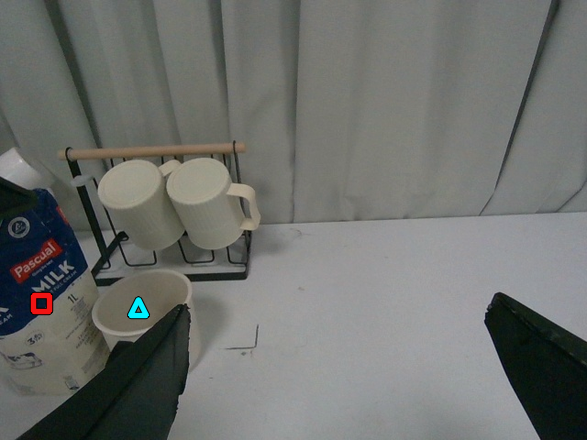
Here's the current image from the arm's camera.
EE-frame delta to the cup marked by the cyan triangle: 0.180 meters left, 0.211 meters down, 0.225 meters forward
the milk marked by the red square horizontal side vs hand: left
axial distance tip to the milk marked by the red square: 0.150 meters
